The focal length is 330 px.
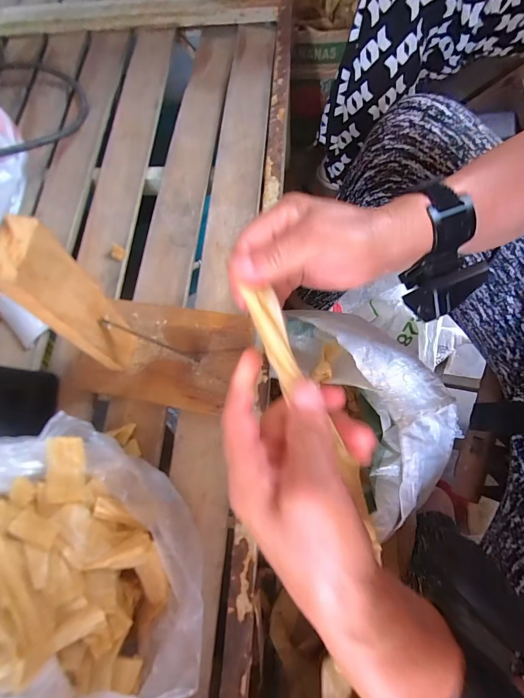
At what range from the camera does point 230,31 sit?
0.498 metres

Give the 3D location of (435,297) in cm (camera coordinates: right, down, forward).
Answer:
(13.5, -4.1, 25.5)

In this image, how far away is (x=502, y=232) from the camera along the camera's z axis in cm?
26.2

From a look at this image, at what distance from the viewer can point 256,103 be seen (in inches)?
17.45

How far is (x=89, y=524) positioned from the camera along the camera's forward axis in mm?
252

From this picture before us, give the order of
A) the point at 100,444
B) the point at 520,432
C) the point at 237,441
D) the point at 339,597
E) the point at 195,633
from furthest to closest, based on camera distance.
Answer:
the point at 520,432 → the point at 100,444 → the point at 195,633 → the point at 237,441 → the point at 339,597

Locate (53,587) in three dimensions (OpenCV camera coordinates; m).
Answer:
(-0.142, 0.163, 0.226)

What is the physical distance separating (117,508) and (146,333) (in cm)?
16.3

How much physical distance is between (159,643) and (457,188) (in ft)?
1.312

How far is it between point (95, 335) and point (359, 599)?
9.29 inches

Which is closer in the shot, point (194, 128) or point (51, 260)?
point (51, 260)

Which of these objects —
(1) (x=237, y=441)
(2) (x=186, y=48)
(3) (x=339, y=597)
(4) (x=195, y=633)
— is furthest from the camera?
(2) (x=186, y=48)

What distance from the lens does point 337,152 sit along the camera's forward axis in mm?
597

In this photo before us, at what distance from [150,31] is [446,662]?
30.33 inches

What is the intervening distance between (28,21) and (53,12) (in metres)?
0.043

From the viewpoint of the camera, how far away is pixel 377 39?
0.446 meters

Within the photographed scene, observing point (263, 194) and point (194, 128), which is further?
point (194, 128)

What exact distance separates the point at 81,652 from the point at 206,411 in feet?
0.620

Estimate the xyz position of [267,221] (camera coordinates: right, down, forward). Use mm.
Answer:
(4, -83, 212)

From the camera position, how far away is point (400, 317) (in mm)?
510

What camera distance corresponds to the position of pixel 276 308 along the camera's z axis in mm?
206

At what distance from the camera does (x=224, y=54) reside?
49.3 centimetres

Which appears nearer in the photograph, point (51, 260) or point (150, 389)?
point (51, 260)
